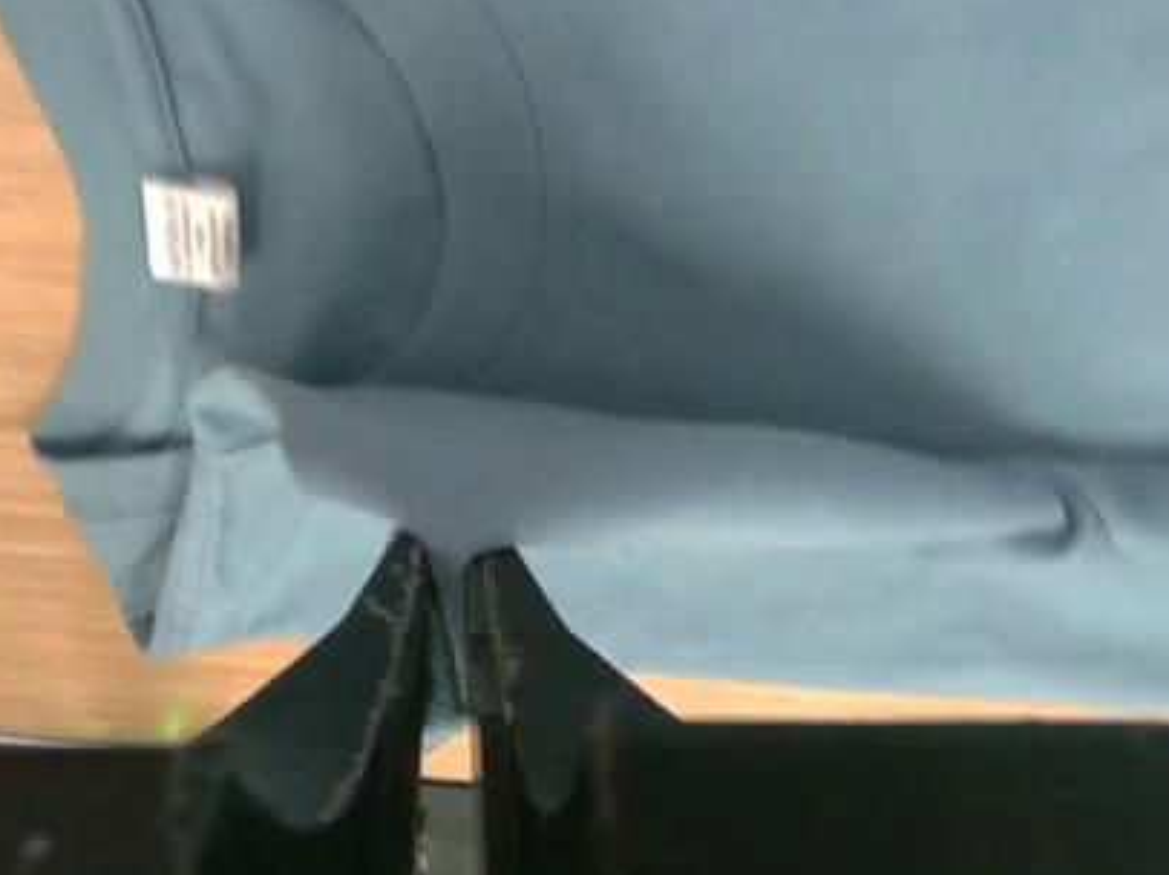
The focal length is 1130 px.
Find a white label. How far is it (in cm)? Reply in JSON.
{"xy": [194, 217], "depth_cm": 24.9}
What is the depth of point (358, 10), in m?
0.223
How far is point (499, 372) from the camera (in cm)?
28.0
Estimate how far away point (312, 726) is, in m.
0.082
